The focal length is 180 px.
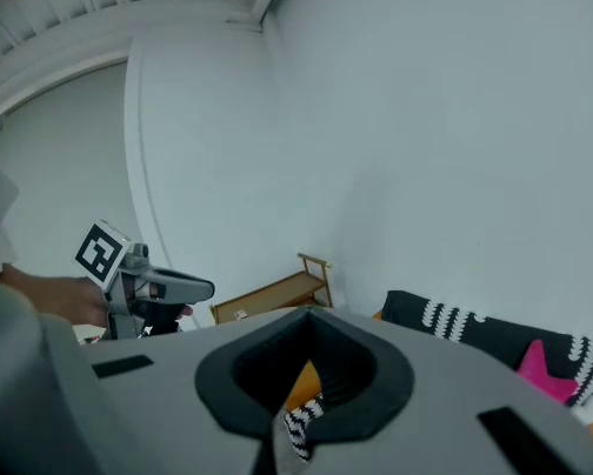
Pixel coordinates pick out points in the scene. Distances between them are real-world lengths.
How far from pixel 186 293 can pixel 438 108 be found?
2.570 feet

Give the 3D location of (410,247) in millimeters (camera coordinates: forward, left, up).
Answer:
(661, -475, -48)

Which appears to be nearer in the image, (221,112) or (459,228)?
(459,228)

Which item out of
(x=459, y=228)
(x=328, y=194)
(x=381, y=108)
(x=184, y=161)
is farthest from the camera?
(x=184, y=161)

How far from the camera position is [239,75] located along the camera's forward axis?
4.097 feet

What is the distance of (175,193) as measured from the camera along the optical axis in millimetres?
1171

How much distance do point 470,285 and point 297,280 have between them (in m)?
0.949

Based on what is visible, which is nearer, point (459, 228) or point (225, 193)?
point (459, 228)

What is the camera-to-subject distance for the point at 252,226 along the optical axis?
1.381 m

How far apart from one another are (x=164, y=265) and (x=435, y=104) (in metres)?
1.696

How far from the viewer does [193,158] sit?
1216 millimetres

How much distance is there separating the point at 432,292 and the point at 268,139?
4.954 feet

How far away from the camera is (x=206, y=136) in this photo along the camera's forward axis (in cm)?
125.2

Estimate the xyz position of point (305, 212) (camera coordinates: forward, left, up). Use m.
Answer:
(1.242, -0.061, 0.179)

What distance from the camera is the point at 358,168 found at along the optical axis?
0.757 m

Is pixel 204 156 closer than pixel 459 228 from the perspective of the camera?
No

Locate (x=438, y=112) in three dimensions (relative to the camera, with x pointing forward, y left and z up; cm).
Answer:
(38.5, -44.9, 40.0)

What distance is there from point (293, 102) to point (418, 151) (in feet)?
2.863

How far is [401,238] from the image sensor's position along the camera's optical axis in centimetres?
68.3

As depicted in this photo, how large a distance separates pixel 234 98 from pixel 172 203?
1.053m

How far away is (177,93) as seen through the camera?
3.666 feet

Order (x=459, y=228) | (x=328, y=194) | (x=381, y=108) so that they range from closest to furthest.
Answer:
1. (x=459, y=228)
2. (x=381, y=108)
3. (x=328, y=194)

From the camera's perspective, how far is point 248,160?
4.527 feet
